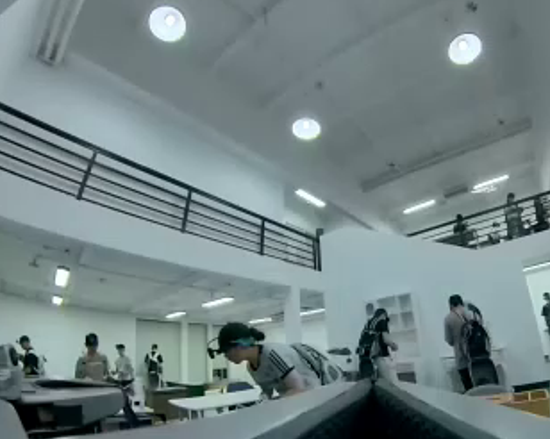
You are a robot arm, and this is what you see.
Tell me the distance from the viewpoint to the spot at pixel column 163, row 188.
447 centimeters
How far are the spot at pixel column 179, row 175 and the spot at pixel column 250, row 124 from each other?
206 centimeters
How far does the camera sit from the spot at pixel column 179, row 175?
485 centimeters
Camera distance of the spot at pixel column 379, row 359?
302 centimeters
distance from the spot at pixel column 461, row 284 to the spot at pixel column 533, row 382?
195 centimeters
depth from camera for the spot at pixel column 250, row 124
603 centimeters
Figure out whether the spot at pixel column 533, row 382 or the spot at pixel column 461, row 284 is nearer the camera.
the spot at pixel column 533, row 382
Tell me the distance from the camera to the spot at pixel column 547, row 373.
206 centimeters
